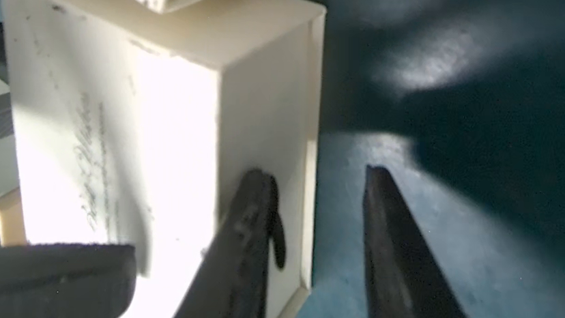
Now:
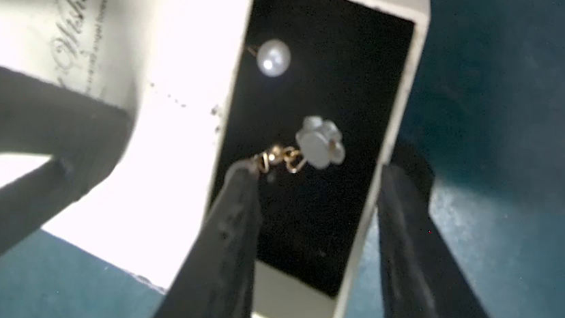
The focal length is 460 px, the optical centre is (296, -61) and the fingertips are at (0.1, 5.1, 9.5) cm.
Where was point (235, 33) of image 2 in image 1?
[207, 166]
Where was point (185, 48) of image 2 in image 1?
[169, 175]
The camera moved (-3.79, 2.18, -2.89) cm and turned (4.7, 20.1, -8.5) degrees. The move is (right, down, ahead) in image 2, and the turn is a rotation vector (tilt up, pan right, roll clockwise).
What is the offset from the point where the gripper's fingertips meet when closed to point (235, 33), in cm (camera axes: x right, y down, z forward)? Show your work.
In image 1: (207, 166)
Lens distortion: small
Without the rotation = (207, 166) rotated by (-4.7, -20.1, 8.5) degrees = (-37, 226)
Parallax in x = -37 − 235 = -272 px
Pixels from centre = -37 − 296 = -333 px
Depth = (focal length × move right − pixels from centre × move ahead) ÷ parallax = (460 × (-3.79) − (-333) × (-2.89)) ÷ (-272) = (-1743.4 − 962.37) ÷ (-272) = -2705.77 ÷ (-272) = 9.9 cm
Right of the camera = (x − centre x) × depth ÷ focal length = (235 − 296) × 9.9 ÷ 460 = -1.3 cm
Down from the camera = (y − centre y) × depth ÷ focal length = (33 − (-61)) × 9.9 ÷ 460 = 2.0 cm
Offset = (right, down, depth) − fingertips = (-1.3, 2.0, 9.9) − (0.1, 5.1, 9.5) = (-1.4, -3.1, 0.4) cm
If I closed now, would that point be between the fingertips? no
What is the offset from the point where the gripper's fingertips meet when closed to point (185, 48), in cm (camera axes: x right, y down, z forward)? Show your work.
In image 1: (169, 175)
Lens distortion: small
Without the rotation = (169, 175) rotated by (-4.7, -20.1, 8.5) degrees = (-95, 240)
Parallax in x = -95 − 185 = -280 px
Pixels from centre = -95 − 296 = -391 px
Depth = (focal length × move right − pixels from centre × move ahead) ÷ parallax = (460 × (-3.79) − (-391) × (-2.89)) ÷ (-280) = (-1743.4 − 1129.99) ÷ (-280) = -2873.39 ÷ (-280) = 10.3 cm
Right of the camera = (x − centre x) × depth ÷ focal length = (185 − 296) × 10.3 ÷ 460 = -2.5 cm
Down from the camera = (y − centre y) × depth ÷ focal length = (48 − (-61)) × 10.3 ÷ 460 = 2.4 cm
Offset = (right, down, depth) − fingertips = (-2.5, 2.4, 10.3) − (0.1, 5.1, 9.5) = (-2.6, -2.7, 0.8) cm
If I closed now, would that point be between the fingertips? no
